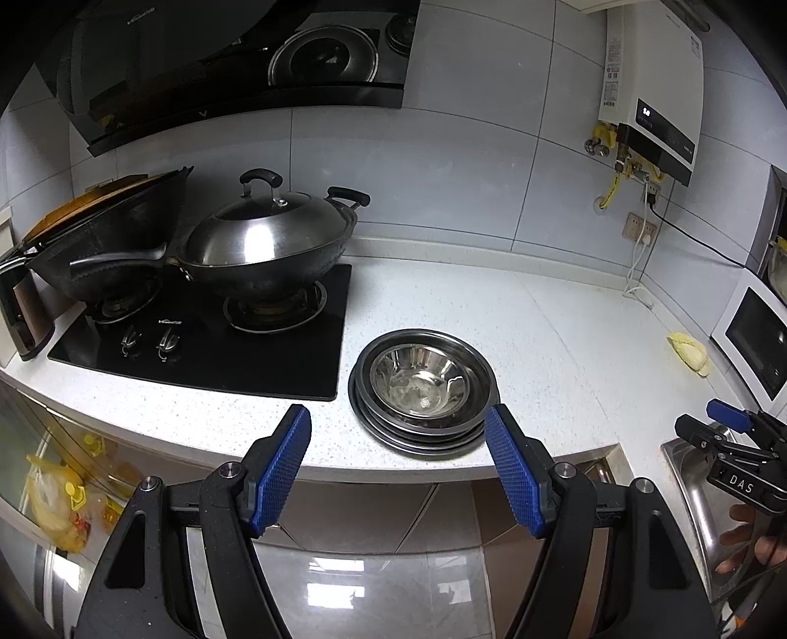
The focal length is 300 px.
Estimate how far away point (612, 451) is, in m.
0.39
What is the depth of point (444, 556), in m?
0.88
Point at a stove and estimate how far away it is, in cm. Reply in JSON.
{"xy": [181, 338], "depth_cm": 45.2}
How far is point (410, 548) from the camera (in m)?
0.79
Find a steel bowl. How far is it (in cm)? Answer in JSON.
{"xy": [416, 380], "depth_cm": 43.5}
